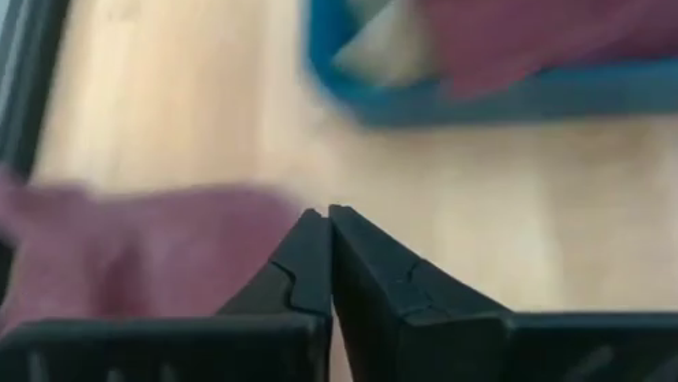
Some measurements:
Query: I want to point straight at the blue tray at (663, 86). In my camera view, up or down?
(a) up
(b) down
Result: a
Query: How far sideways must you move the gripper to be aligned with the blue tray?
(a) left: 129 mm
(b) right: 129 mm
Result: b
Query: Question for the scene: gripper goes 50 mm ahead in its facing direction — is the blue tray still beyond it?
(a) Yes
(b) No
Result: a
